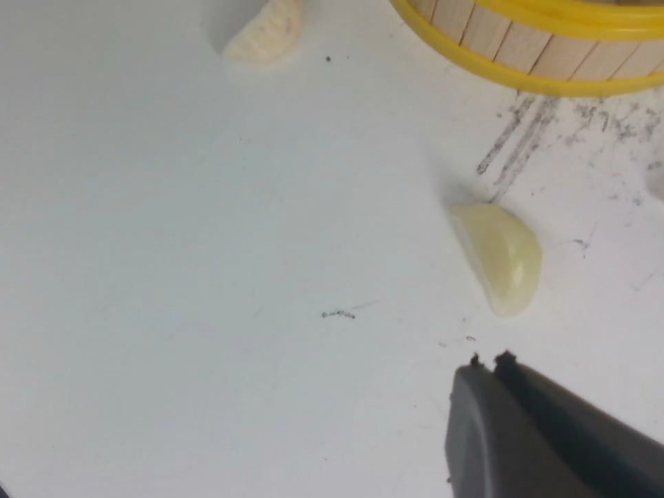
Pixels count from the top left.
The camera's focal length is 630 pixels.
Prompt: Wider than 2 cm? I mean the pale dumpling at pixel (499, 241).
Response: yes

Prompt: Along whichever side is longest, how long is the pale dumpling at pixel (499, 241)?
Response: Around 5.3 cm long.

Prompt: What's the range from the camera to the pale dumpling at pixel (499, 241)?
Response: 28.9 cm from the camera.

